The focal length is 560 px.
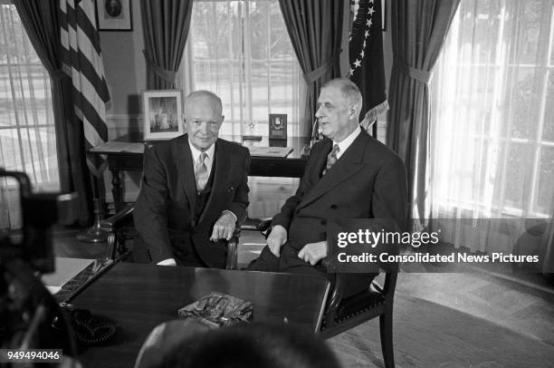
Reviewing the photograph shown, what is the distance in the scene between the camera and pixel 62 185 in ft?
15.9

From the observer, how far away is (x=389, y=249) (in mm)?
2488

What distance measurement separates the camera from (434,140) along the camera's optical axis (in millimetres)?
4418

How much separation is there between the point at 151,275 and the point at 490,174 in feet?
9.73

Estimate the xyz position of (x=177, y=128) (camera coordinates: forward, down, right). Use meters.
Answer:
(4.54, -0.45, -0.81)

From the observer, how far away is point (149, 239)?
2615 millimetres

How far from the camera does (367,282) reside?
247 cm

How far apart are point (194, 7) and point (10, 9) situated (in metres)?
1.50

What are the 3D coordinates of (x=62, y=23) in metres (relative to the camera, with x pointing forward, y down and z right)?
(4.59, -1.32, -1.77)

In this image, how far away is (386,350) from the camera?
8.20 feet

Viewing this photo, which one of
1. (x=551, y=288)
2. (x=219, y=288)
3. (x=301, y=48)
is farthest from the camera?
(x=301, y=48)

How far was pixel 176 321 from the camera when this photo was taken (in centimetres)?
26

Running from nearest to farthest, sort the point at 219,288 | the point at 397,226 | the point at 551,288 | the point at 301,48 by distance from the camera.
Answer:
the point at 219,288
the point at 397,226
the point at 551,288
the point at 301,48

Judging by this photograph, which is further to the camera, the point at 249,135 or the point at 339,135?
the point at 249,135

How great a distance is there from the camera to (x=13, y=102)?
189 inches

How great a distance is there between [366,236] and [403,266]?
1.70m

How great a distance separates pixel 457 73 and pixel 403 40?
50 centimetres

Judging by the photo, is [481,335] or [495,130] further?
[495,130]

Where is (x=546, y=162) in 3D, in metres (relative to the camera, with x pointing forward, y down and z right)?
(3.90, -0.15, 1.89)

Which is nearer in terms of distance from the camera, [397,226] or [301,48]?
[397,226]

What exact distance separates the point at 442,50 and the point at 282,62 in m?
1.34

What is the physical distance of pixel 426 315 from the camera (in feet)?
10.5

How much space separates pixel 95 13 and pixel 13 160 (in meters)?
1.49
